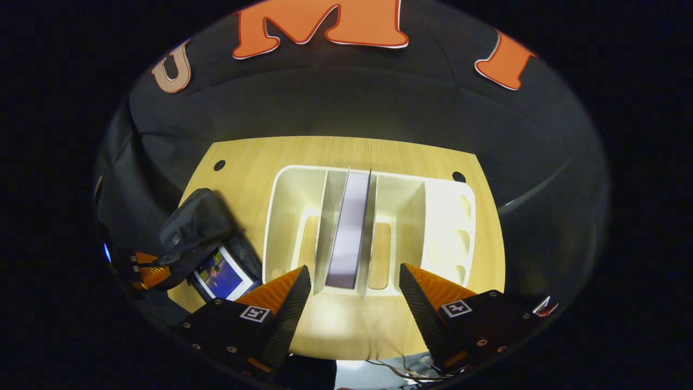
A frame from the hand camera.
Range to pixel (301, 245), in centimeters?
37.8cm

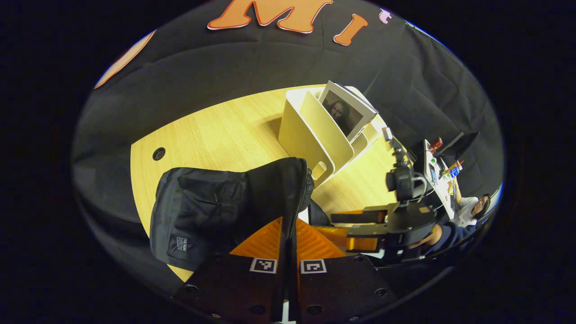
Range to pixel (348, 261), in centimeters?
6.1cm

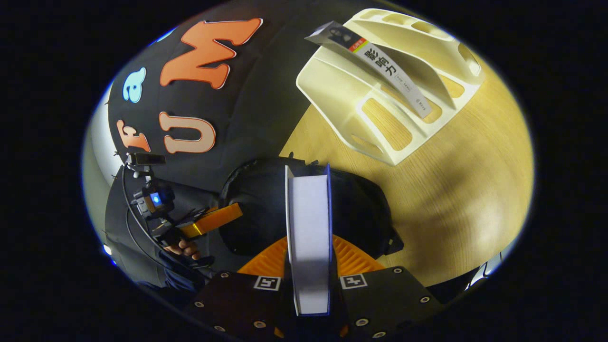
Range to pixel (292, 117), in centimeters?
66.6cm

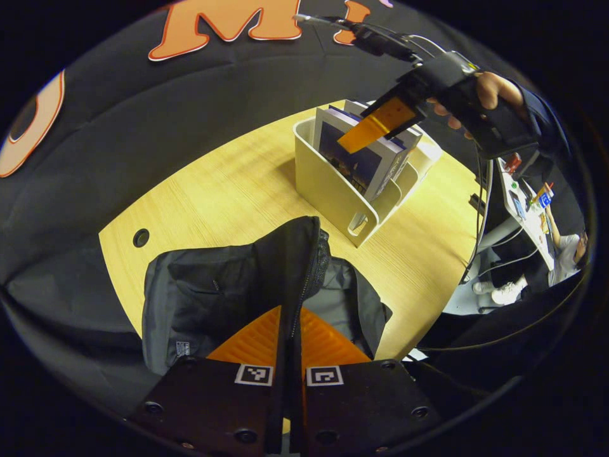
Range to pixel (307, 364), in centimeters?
7.4cm

